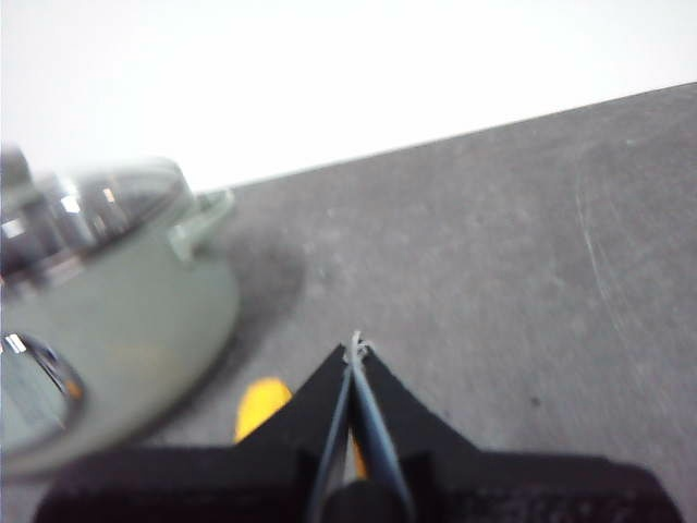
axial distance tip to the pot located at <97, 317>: 16.0cm
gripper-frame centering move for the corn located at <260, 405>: Left: 6.0cm and down: 12.3cm
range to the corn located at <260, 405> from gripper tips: 20.2cm
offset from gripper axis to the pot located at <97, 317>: Left: 15.6cm and down: 6.7cm
